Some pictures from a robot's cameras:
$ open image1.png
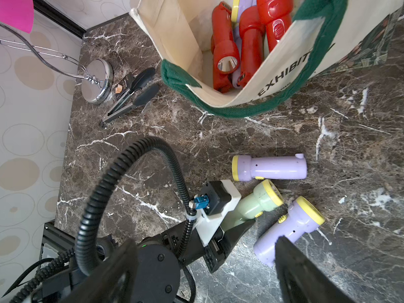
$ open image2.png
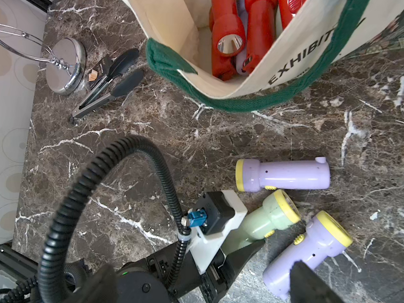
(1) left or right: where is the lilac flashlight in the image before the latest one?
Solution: right
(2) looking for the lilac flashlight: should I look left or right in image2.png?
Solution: right
